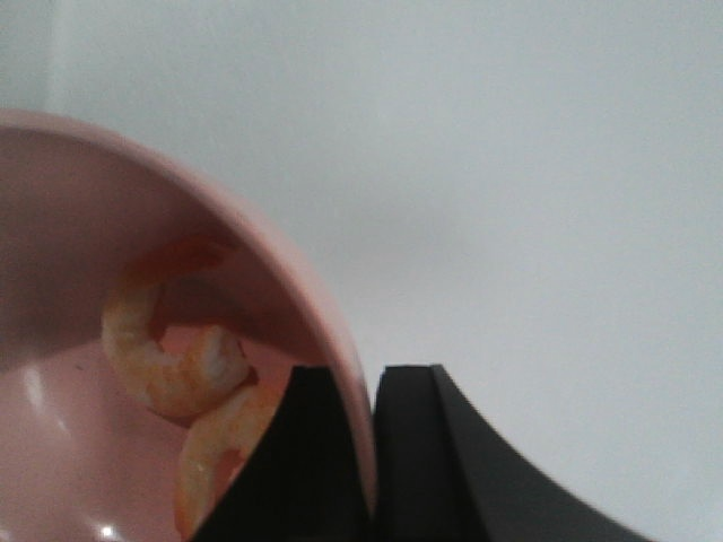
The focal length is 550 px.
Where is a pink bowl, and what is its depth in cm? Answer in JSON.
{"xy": [88, 200], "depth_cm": 14.0}
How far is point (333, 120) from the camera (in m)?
0.23
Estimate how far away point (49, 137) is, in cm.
12.4
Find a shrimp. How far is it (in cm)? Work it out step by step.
Pixel: (232, 428)
Endpoints: (175, 508), (258, 384)
Size in pixels = sqrt((258 - 175)^2 + (508 - 384)^2) = 149 px
Actual size: about 4.1 cm
Distance from the camera = focal length * actual size / size in pixels = 550 * 4.1 / 149 = 15.1 cm
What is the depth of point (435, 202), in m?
0.23
